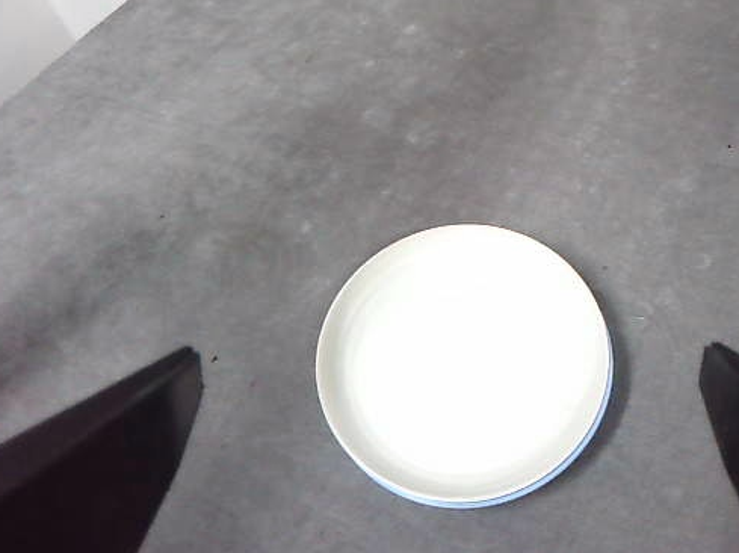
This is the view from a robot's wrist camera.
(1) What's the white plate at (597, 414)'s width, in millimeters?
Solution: 203 mm.
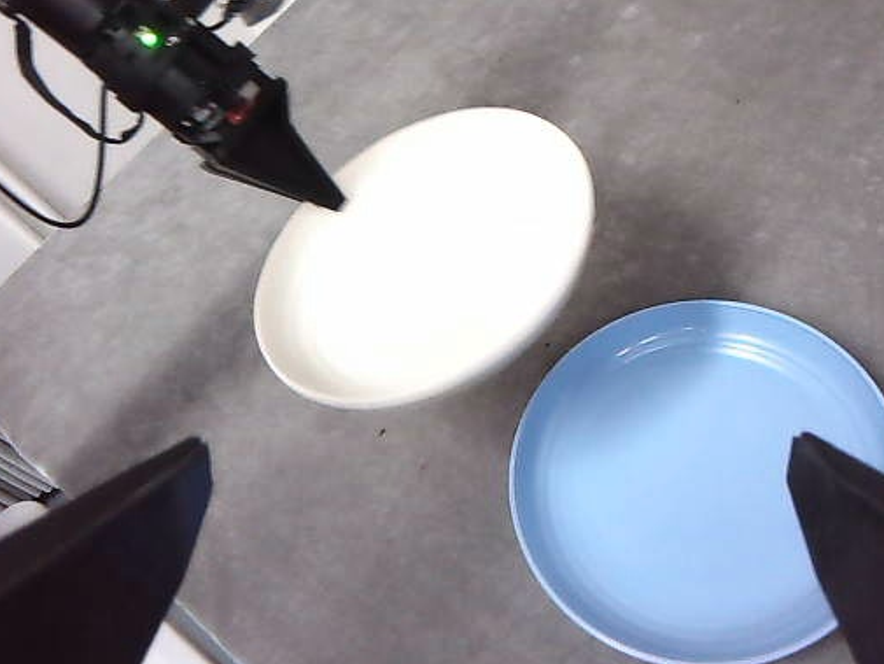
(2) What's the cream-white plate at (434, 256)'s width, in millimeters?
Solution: 190 mm.
